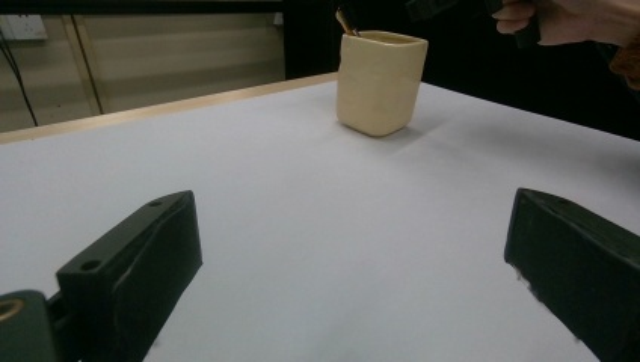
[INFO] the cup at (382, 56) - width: 10 centimeters.
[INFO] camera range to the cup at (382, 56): 35 centimeters.
